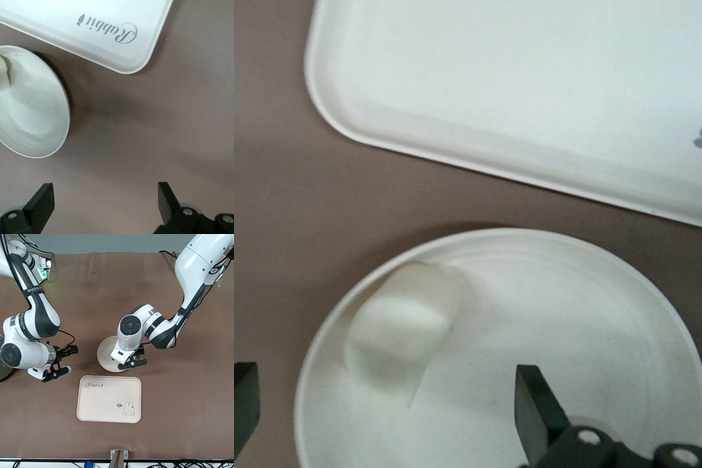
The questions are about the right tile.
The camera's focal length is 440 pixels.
Relative to the gripper's fingertips, the small pale bun seen at (x=400, y=327) is positioned 0.2 inches to the right, 0.5 inches up and 1.5 inches forward.
The approach-axis offset between the TCP and the plate seen at (x=545, y=344) is 2.4 inches.
To line the gripper up with the plate seen at (x=545, y=344), it needs to move 3.1 inches to the right.
